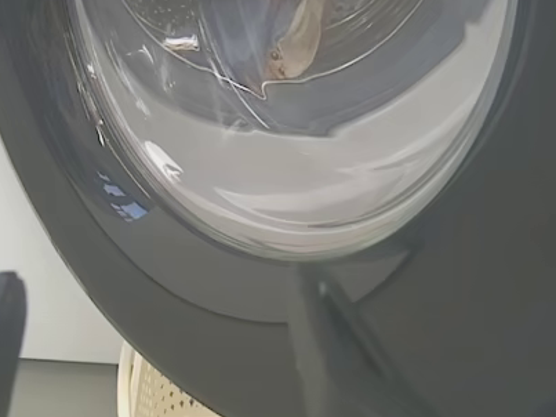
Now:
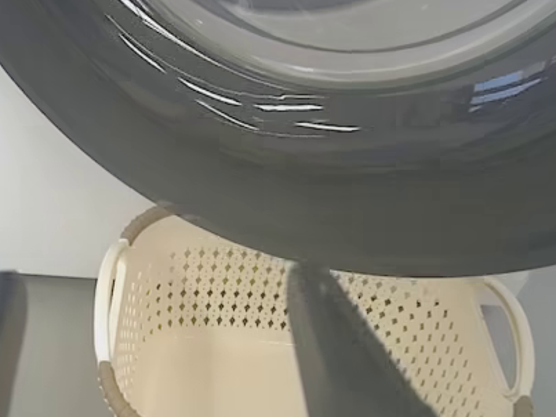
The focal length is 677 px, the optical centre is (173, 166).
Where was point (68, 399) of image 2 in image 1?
out of view
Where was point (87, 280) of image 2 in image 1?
[109, 366]
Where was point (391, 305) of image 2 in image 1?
hidden
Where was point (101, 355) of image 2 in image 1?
out of view
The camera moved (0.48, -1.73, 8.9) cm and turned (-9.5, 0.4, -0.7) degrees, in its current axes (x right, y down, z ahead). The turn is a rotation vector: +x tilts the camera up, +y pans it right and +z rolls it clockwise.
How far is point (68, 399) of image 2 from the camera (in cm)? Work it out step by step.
In image 1: out of view, so can't triangulate
Depth ~ 54.3 cm
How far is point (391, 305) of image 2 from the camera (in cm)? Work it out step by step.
In image 1: hidden, so can't triangulate
Depth ~ 55.7 cm
